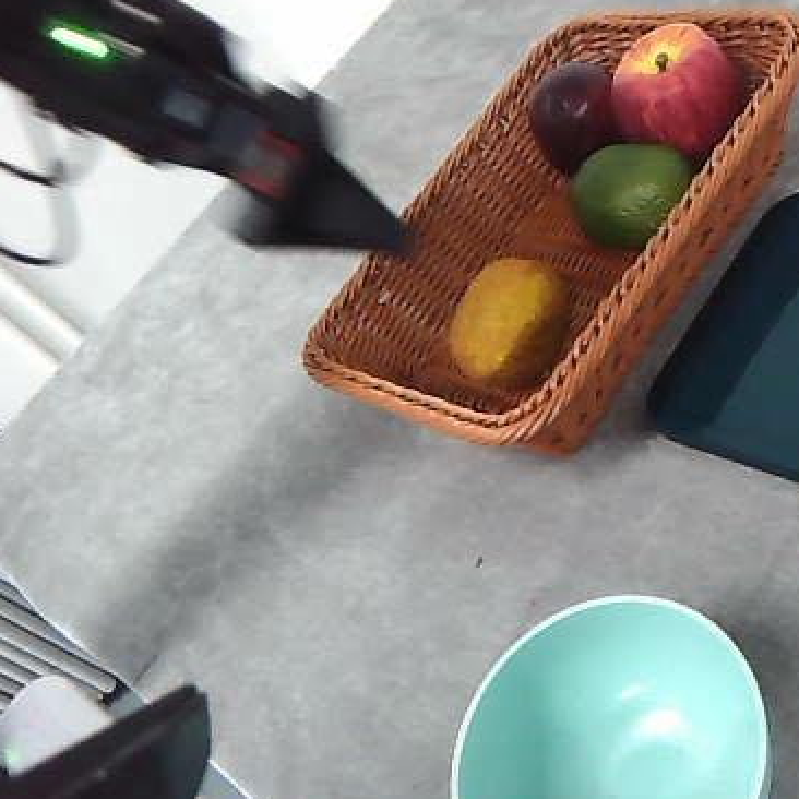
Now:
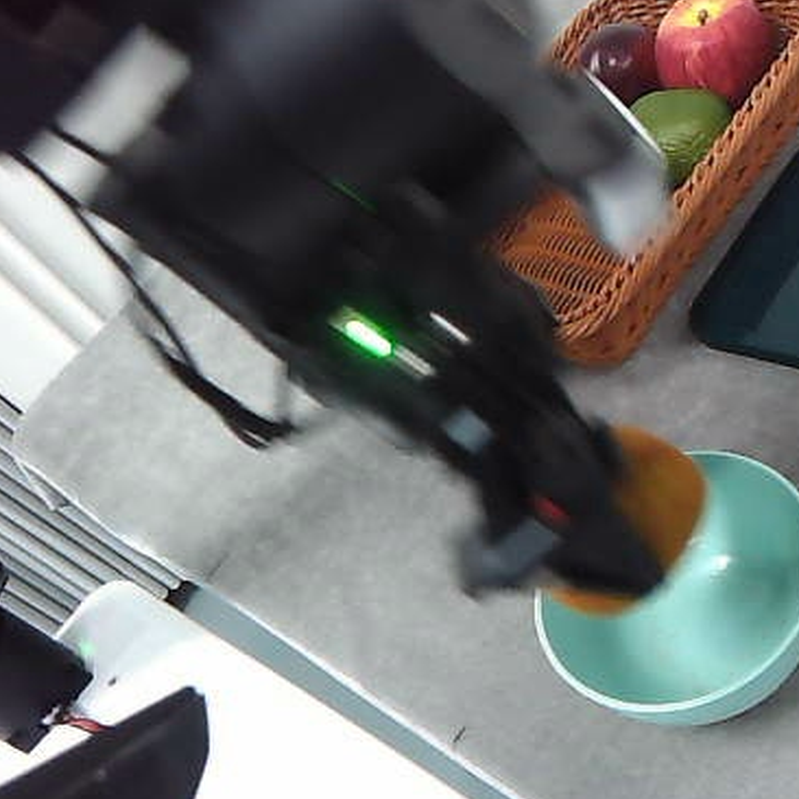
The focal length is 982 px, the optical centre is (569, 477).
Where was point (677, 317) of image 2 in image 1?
[634, 400]
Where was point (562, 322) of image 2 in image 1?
[500, 423]
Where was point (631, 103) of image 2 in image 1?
[585, 159]
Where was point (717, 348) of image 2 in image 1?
[675, 440]
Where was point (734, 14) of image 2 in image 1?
[695, 60]
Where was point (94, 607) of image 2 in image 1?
[23, 709]
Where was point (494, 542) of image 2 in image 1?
moved
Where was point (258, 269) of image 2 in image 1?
moved
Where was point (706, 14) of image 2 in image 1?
[665, 58]
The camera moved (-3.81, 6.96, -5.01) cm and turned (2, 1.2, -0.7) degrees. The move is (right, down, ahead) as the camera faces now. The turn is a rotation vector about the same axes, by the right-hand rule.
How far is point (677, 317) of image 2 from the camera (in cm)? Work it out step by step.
In image 1: (634, 400)
Lens distortion: small
Without the rotation = (634, 400) rotated by (-2, -1.2, 0.7) degrees = (614, 435)
Parallax in y = 435 - 317 = 118 px
Pixels from centre = 435 - 477 = -42 px
Depth = (focal length × move down - pixels from centre × move ahead) / parallax = (982 × 6.96 - (-42) × (-5.01)) / 118 = (6834.72 - 210.42) / 118 = 6624.3 / 118 = 56.1 cm
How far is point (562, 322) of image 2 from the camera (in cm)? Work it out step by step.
In image 1: (500, 423)
Lens distortion: small
Without the rotation = (500, 423) rotated by (-2, -1.2, 0.7) degrees = (480, 456)
Parallax in y = 456 - 322 = 134 px
Pixels from centre = 456 - 477 = -21 px
Depth = (focal length × move down - pixels from centre × move ahead) / parallax = (982 × 6.96 - (-21) × (-5.01)) / 134 = (6834.72 - 105.21) / 134 = 6729.51 / 134 = 50.2 cm
